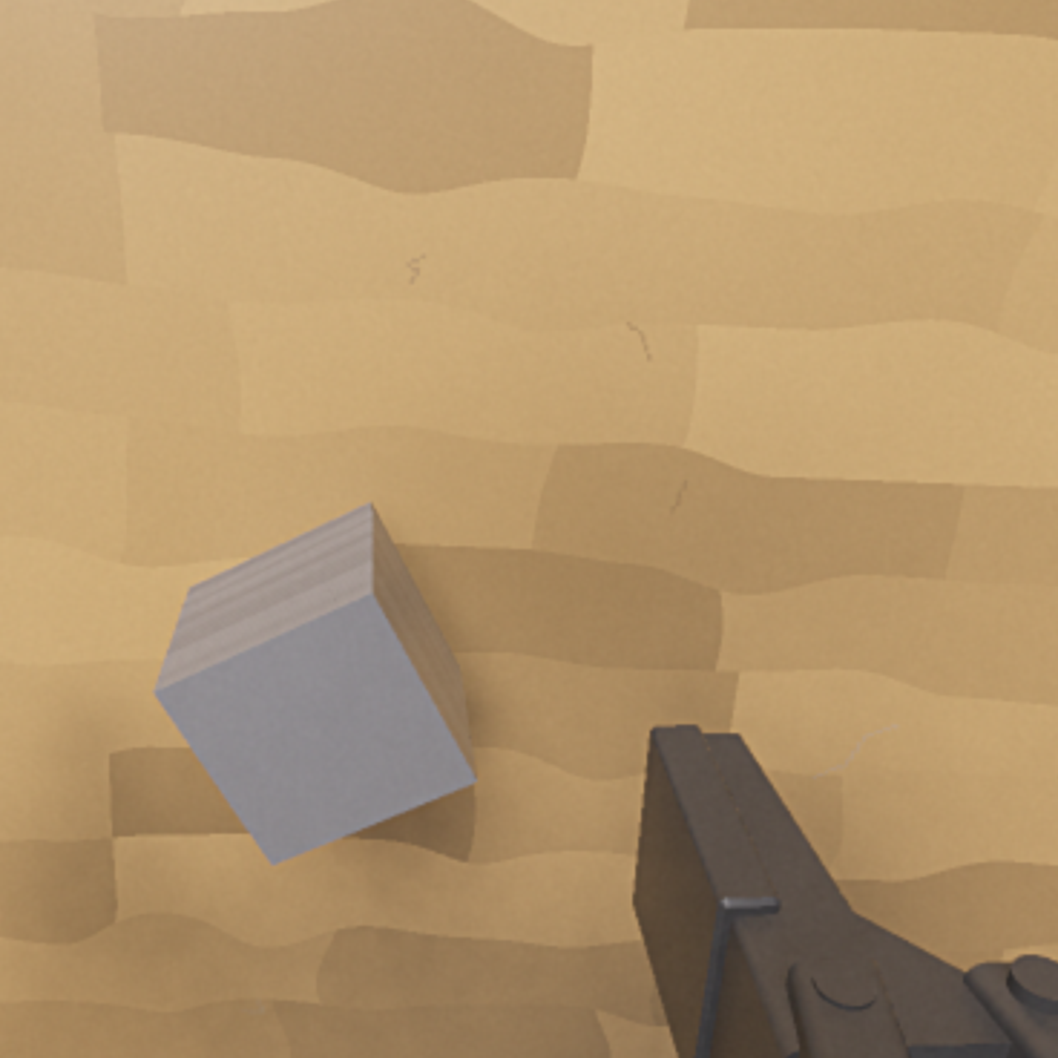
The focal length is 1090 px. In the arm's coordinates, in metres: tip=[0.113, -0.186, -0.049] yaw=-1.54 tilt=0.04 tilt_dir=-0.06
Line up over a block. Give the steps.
Block: pixel (317, 688)
Going straight down, the gripper lands at: (310, 788)
Gap right in the image ≈ 0.001 m
Gap up in the image ≈ 0.013 m
Image right, in the arm's axes = (cos(yaw), sin(yaw)) = (cos(-1.54), sin(-1.54)) = (0.031, -1.000)
Image up, in the arm's axes = (-sin(yaw), cos(yaw)) = (1.000, 0.031)
Move = gap right × image right + gap up × image up = 0.001 × (0.031, -1.000) + 0.013 × (1.000, 0.031) = (0.013, -0.001) m
Target = tip + move = (0.113, -0.186) + (0.013, -0.001) = (0.126, -0.187) m
Distance to move = √(0.013² + (-0.001)²) = 0.013 m
Lined up before moving (within 0.02 m)? 0.013 < 0.02, so yes
